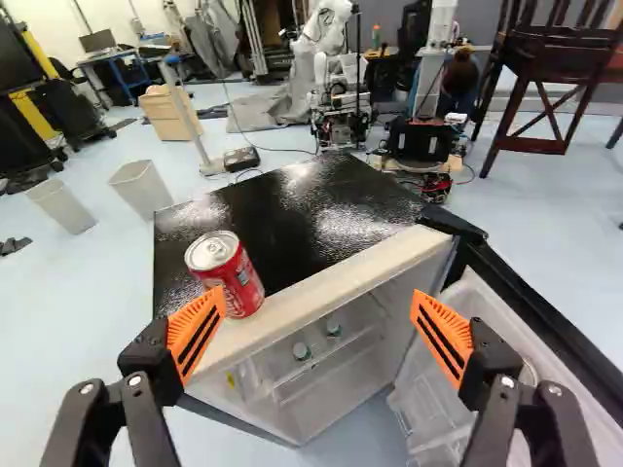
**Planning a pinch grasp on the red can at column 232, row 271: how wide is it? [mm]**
about 60 millimetres

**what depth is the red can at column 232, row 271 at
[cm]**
about 26.1 centimetres

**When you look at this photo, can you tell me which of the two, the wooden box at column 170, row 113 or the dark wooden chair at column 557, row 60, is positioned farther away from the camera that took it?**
the wooden box

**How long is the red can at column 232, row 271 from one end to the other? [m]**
about 0.116 metres

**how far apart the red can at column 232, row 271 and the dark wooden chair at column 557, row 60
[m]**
about 1.971 metres

